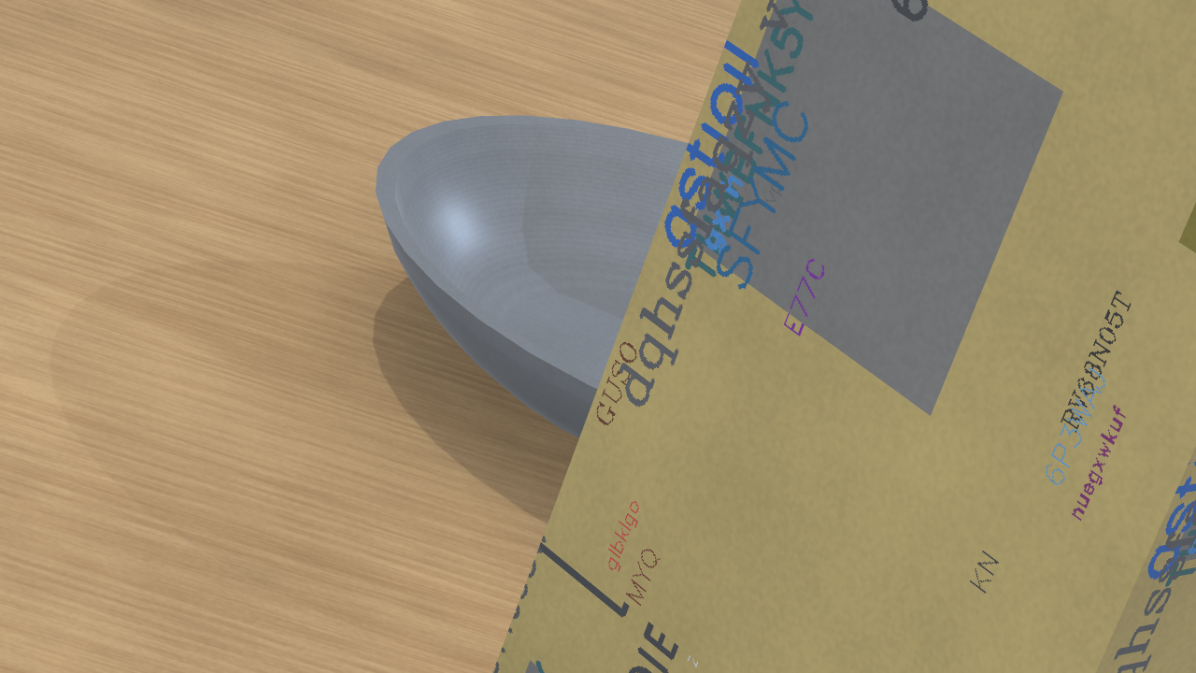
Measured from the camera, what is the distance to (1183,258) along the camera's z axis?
36.8cm

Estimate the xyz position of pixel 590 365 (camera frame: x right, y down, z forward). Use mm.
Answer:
(-1, 4, 577)

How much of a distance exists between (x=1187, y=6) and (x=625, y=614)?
0.327 feet

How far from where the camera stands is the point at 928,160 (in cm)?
38.9

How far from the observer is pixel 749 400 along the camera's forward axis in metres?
0.408

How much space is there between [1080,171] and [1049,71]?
1.1 centimetres

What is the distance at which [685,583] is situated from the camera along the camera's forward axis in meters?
0.416

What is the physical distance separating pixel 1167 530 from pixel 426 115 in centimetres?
30.5

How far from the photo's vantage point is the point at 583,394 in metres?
0.529

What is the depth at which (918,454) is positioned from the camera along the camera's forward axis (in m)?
0.392

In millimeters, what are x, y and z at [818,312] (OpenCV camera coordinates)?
(23, -2, 400)

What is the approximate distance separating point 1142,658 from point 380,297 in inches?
8.77

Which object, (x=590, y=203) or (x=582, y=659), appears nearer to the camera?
(x=582, y=659)

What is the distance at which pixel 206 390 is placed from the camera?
53.6 centimetres

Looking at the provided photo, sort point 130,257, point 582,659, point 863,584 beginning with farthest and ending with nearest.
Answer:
point 130,257
point 582,659
point 863,584

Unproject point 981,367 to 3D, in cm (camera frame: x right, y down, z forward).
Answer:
(3.9, 0.3, 38.6)

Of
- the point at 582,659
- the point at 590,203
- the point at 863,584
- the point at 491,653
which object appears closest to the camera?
the point at 863,584

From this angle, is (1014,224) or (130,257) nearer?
(1014,224)

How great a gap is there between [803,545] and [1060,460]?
0.036 m

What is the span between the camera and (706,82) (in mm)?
725

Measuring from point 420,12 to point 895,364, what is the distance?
0.326 m

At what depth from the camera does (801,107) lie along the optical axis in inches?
15.75

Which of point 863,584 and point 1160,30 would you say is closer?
point 1160,30
